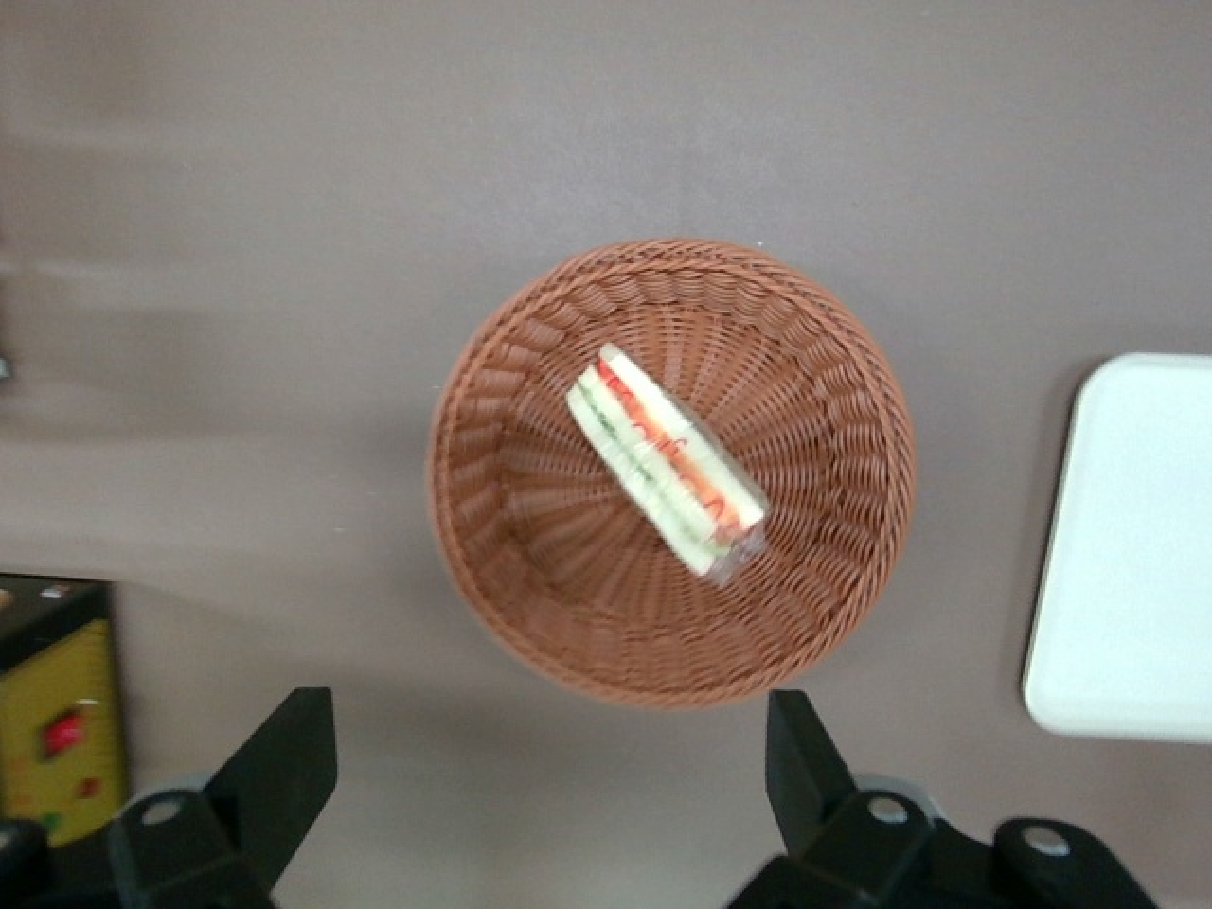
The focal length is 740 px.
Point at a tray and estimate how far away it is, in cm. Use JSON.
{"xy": [1127, 550], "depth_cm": 49.5}
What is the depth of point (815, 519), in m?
0.49
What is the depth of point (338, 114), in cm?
45.6
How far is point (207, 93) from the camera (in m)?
0.46
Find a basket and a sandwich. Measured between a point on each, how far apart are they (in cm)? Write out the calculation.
Basket: at (550, 569), depth: about 50.5 cm
Sandwich: at (667, 461), depth: about 40.0 cm
Offset across the image: about 10.3 cm
Depth offset = 50.5 - 40.0 = 10.5 cm
Straight-line distance = sqrt(offset across the image^2 + depth offset^2) = sqrt(10.3^2 + 10.5^2) = 14.7 cm
